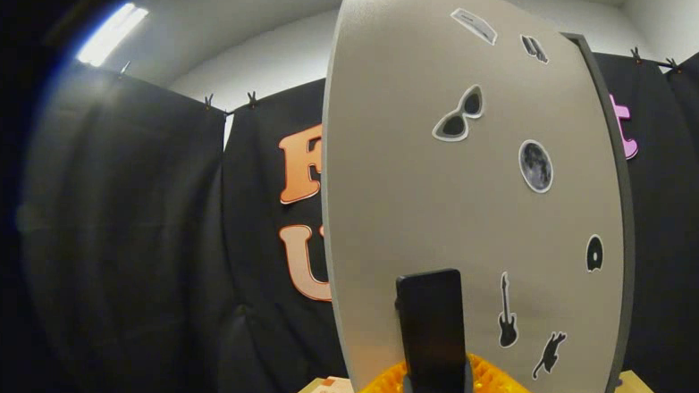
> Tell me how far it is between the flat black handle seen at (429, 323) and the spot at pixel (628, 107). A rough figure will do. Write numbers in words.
One thousand seventy-six millimetres.
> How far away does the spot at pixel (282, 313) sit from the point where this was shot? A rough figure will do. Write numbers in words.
Nine hundred seventy-one millimetres.
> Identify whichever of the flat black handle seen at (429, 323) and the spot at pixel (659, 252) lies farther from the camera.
The spot at pixel (659, 252).
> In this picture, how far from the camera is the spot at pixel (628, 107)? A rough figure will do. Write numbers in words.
Six hundred four millimetres.
